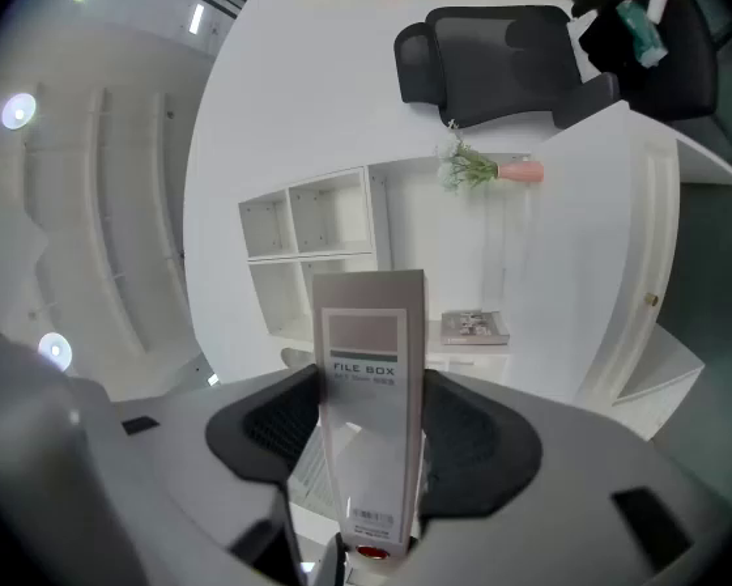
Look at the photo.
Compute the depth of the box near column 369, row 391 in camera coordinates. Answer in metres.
around 0.096 m
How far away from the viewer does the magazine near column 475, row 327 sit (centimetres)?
around 78.9 cm
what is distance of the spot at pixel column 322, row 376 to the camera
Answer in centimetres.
around 10.2 cm
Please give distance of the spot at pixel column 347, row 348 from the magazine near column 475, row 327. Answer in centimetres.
around 85.4 cm
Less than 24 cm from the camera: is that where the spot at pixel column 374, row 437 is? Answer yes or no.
yes
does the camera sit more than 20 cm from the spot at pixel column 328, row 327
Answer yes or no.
no
